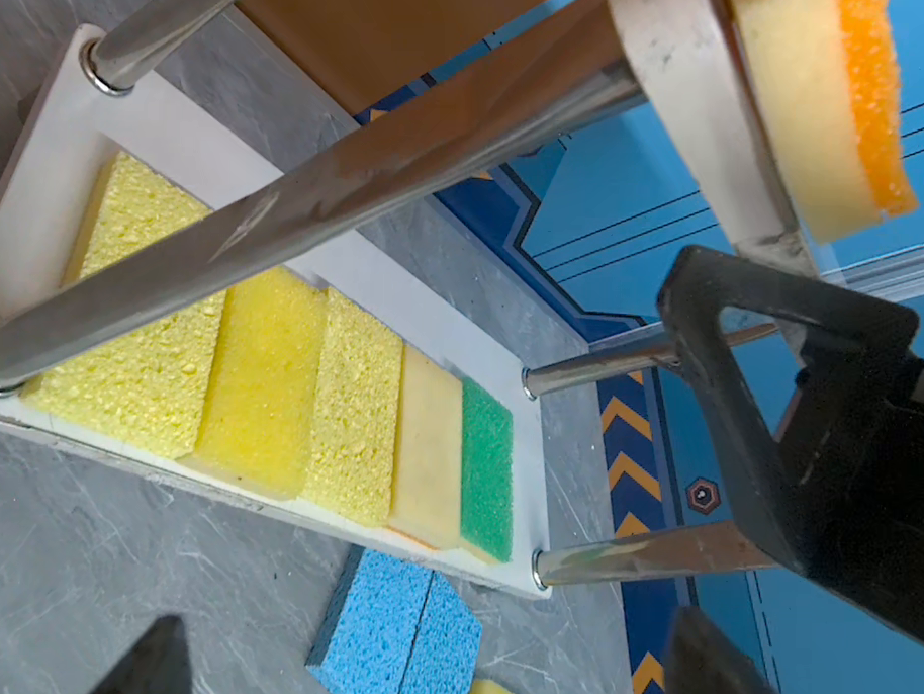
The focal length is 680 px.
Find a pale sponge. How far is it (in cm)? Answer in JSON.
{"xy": [358, 385], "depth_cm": 42.9}
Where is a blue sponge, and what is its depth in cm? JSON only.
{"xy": [358, 660], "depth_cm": 44.9}
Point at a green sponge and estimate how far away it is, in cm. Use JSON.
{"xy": [486, 419], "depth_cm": 54.1}
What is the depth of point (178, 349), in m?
0.326
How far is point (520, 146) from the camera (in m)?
0.143
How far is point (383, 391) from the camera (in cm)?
44.8
